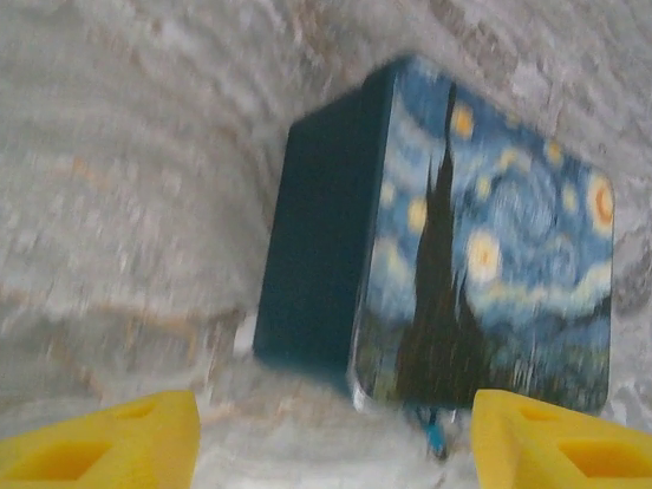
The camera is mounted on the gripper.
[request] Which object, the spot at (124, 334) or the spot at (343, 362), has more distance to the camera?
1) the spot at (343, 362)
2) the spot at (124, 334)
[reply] 2
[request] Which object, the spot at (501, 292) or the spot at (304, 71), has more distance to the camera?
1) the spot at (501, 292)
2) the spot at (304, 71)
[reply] 2
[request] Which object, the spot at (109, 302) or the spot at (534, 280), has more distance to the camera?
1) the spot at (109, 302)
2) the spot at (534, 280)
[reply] 2
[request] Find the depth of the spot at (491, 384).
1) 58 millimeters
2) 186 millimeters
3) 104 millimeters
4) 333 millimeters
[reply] 2
